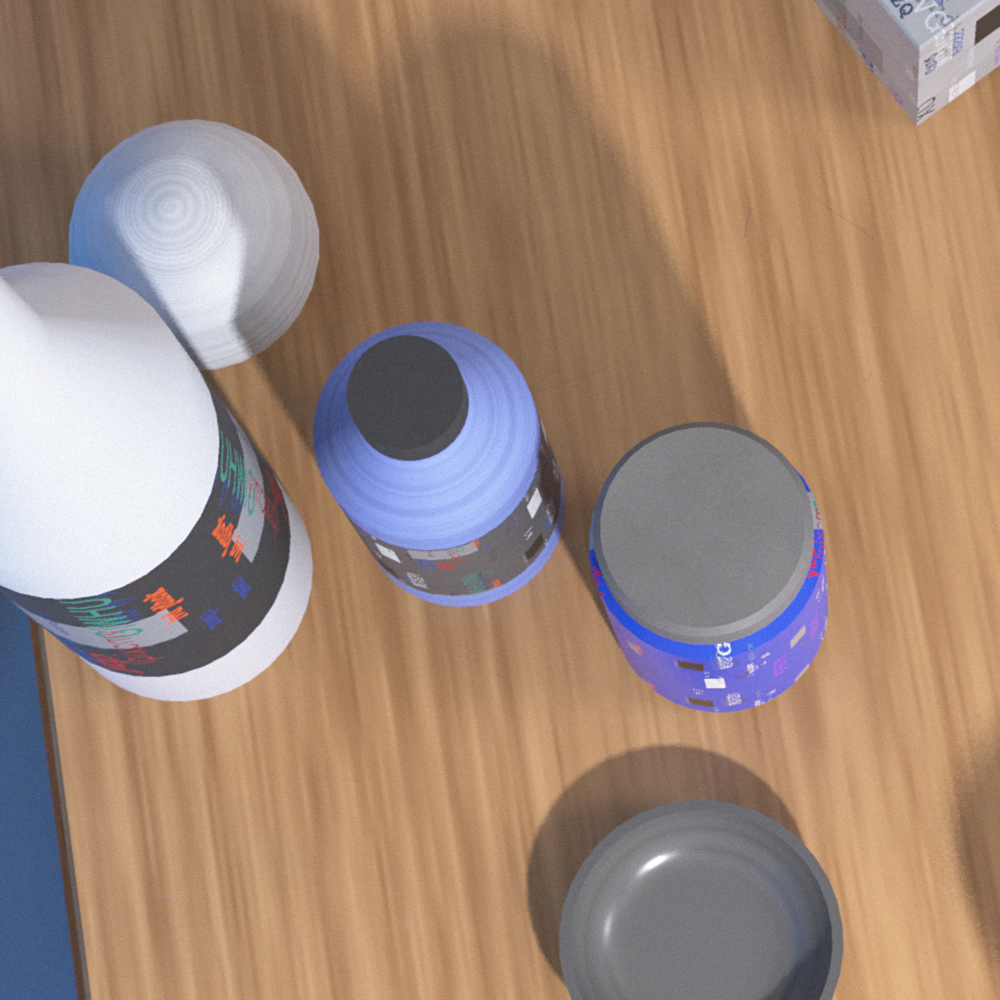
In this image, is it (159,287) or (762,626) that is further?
(159,287)

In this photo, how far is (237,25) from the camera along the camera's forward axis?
3.479 feet

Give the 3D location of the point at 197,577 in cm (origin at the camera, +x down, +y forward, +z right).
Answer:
(2.0, 90.0, -7.7)

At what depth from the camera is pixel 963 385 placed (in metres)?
1.012

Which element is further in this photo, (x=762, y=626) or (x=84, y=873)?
(x=84, y=873)

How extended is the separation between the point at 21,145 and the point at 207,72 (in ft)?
0.198

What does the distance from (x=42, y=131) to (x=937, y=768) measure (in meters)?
0.328

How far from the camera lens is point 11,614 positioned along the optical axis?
5.681 ft

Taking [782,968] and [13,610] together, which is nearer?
[782,968]

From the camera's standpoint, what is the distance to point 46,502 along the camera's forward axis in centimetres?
81.5

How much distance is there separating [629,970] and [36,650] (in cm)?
83.3

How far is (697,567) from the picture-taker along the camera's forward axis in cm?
89.7

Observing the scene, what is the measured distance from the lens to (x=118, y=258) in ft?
3.208

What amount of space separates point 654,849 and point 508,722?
0.187ft

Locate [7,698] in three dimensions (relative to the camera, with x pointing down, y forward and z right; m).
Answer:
(0.095, 1.688, -0.236)

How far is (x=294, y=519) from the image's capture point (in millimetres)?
996

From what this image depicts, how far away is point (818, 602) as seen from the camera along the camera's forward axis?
939 mm
